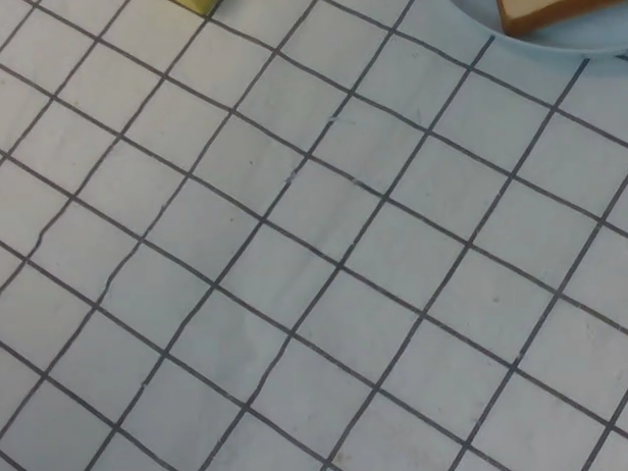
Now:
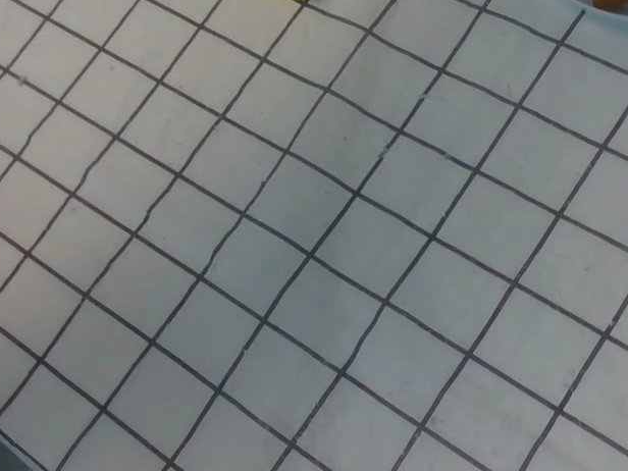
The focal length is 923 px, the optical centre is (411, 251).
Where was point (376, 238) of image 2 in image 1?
[283, 266]
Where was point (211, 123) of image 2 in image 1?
[109, 143]
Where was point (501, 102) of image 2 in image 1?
[411, 127]
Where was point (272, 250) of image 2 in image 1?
[173, 278]
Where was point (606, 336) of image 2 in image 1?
[513, 369]
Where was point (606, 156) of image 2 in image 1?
[515, 185]
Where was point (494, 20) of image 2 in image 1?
[405, 43]
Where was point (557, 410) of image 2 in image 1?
[464, 445]
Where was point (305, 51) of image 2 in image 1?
[209, 69]
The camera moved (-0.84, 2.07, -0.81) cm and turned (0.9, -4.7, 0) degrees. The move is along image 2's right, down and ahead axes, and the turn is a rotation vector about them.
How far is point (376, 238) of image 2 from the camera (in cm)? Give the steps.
Match in image 1: (283, 266)
Lens distortion: small
Corrected for the turn = (283, 266) rotated by (-0.9, 4.7, 0) degrees = (359, 280)
Parallax in y = 280 − 238 = 42 px
Pixels from centre = 280 − 251 = 29 px
Depth = (focal length × move down − pixels from centre × move ahead) ÷ parallax = (923 × 2.07 − 29 × (-0.81)) ÷ 42 = (1910.61 − (-23.49)) ÷ 42 = 1934.1 ÷ 42 = 46.0 cm
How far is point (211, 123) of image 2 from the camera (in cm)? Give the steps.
Match in image 1: (109, 143)
Lens distortion: small
Corrected for the turn = (109, 143) rotated by (-0.9, 4.7, 0) degrees = (191, 160)
Parallax in y = 160 − 123 = 37 px
Pixels from centre = 160 − 251 = -91 px
Depth = (focal length × move down − pixels from centre × move ahead) ÷ parallax = (923 × 2.07 − (-91) × (-0.81)) ÷ 37 = (1910.61 − 73.71) ÷ 37 = 1836.9 ÷ 37 = 49.6 cm
